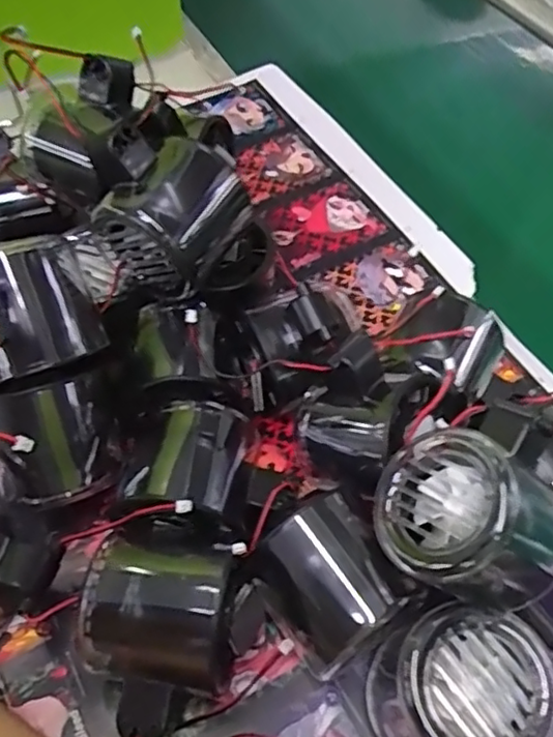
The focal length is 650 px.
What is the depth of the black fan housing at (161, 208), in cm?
30.4
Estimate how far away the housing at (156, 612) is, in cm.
26.1
